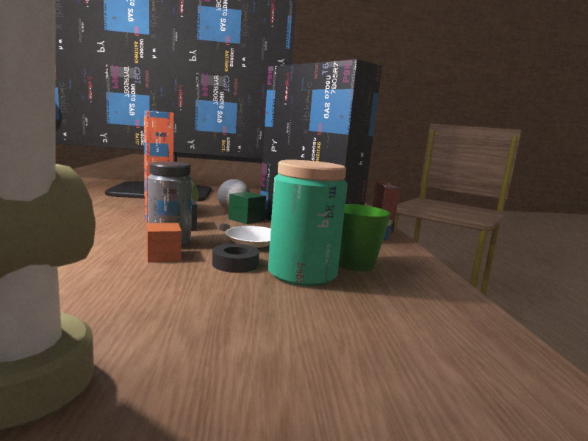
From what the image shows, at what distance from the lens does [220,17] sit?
0.88 meters

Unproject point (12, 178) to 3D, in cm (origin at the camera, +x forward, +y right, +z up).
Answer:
(21.4, -15.1, 2.3)

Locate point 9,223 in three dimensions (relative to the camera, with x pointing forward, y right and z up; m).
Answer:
(0.214, -0.152, -0.001)

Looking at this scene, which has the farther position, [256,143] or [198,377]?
[256,143]

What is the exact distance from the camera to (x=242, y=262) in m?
0.50

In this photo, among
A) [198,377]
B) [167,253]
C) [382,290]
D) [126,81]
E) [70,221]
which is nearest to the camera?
[70,221]

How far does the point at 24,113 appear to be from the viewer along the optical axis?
0.686ft

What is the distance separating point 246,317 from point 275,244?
113 mm

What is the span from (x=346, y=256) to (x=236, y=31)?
617mm

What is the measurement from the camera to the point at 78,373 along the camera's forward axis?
256mm

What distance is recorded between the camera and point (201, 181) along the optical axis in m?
1.18

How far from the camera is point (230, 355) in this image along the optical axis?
32.3 centimetres

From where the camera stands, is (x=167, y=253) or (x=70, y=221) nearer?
(x=70, y=221)

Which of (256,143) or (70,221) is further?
(256,143)

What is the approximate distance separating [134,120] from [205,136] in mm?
161

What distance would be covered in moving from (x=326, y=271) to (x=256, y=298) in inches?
3.65

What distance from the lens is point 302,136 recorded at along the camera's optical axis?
2.258 ft

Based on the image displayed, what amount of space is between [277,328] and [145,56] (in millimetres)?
760

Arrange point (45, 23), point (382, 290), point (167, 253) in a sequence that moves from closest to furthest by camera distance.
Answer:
point (45, 23) < point (382, 290) < point (167, 253)

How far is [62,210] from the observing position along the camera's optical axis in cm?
23.7

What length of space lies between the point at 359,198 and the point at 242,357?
40.2 centimetres

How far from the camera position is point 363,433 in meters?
0.25

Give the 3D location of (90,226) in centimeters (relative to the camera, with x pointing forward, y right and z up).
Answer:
(25.2, -12.8, -0.3)
